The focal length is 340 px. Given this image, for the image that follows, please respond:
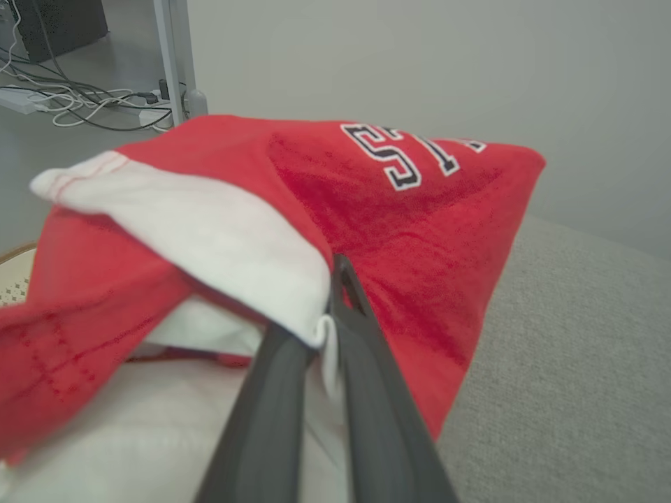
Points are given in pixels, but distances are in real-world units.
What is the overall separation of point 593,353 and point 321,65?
0.577 metres

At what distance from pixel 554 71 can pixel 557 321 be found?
1.326ft

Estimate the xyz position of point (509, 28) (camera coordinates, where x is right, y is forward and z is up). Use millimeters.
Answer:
(235, 447, 301)

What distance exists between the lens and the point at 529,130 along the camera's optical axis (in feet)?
1.685

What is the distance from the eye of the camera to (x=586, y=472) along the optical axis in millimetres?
157

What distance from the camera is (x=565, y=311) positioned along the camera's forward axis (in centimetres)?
22.9

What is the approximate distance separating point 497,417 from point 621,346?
10.7 cm

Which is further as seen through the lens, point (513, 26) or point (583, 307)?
point (513, 26)

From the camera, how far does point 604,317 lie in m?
0.229

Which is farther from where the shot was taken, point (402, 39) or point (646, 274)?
point (402, 39)

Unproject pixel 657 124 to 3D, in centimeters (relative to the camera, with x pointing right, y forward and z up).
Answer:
(43.1, 44.0, 17.1)

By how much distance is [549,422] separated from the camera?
172 mm

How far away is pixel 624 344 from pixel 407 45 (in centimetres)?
48.5

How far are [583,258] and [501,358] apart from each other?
0.146m

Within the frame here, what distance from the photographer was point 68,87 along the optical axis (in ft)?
4.075

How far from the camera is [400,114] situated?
0.584 metres

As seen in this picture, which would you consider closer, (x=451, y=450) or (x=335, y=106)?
(x=451, y=450)

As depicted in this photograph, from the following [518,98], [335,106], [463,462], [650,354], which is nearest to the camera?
[463,462]

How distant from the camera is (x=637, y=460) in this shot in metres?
0.162

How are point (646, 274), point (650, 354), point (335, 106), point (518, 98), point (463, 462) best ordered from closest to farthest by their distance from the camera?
point (463, 462), point (650, 354), point (646, 274), point (518, 98), point (335, 106)

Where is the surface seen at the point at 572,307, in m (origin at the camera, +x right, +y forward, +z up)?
(0.161, 0.233, -0.038)

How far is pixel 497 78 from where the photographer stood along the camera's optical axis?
48.9 cm

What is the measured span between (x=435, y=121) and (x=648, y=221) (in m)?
0.363
